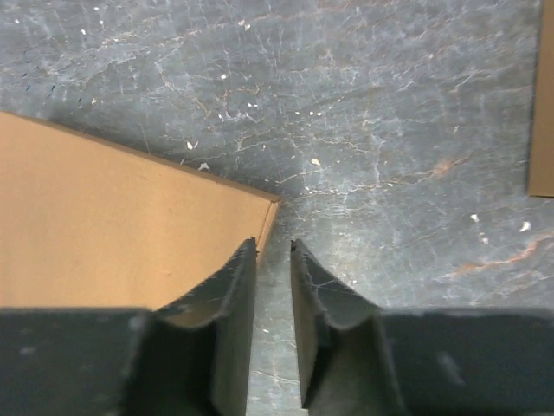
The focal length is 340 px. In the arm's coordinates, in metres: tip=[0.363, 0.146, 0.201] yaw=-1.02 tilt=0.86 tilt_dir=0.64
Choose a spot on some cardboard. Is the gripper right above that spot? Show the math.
Cardboard: pixel (108, 224)
Where the gripper would land: (292, 220)
Offset right in the image ≈ -0.154 m
Offset up in the image ≈ -0.002 m
Image right, in the arm's axes = (cos(yaw), sin(yaw)) = (cos(-1.02), sin(-1.02)) = (0.523, -0.852)
Image up, in the arm's axes = (-sin(yaw), cos(yaw)) = (0.852, 0.523)
Move = offset right × image right + offset up × image up = -0.154 × (0.523, -0.852) + (-0.002) × (0.852, 0.523) = (-0.082, 0.130) m
Target = tip + move = (0.363, 0.146) + (-0.082, 0.130) = (0.281, 0.276) m
Distance to move = √((-0.082)² + 0.130²) = 0.154 m
Lined up (within 0.02 m)? 0.154 ≥ 0.02, so no
